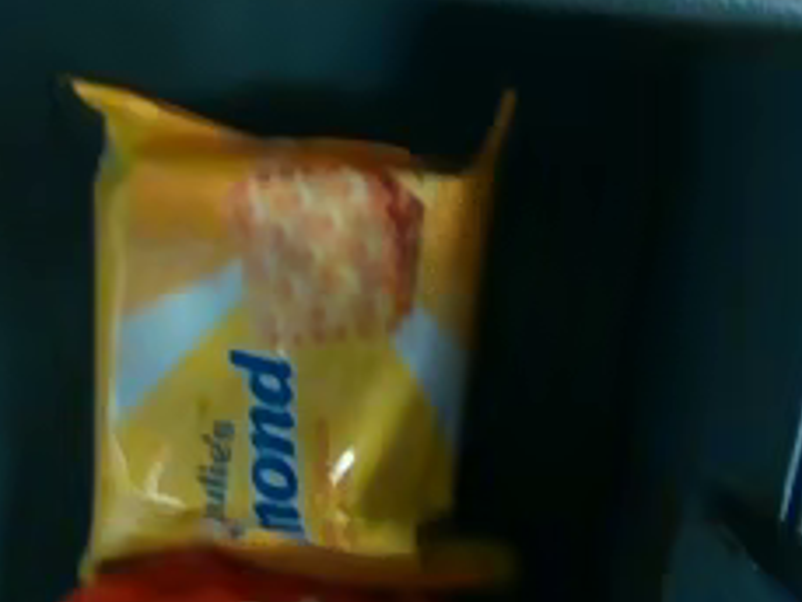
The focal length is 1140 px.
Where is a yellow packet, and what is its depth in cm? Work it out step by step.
Location: (288, 246)
Edge pixels: (290, 568), (293, 141)
Apparent size = sqrt((293 - 290)**2 + (568 - 141)**2) = 427 px
Actual size ~ 5.8 cm
Distance from the camera = focal length * actual size / apparent size = 1140 * 5.8 / 427 = 15.5 cm
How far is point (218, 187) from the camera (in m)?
0.151
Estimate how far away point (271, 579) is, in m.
0.155
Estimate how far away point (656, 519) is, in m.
0.143
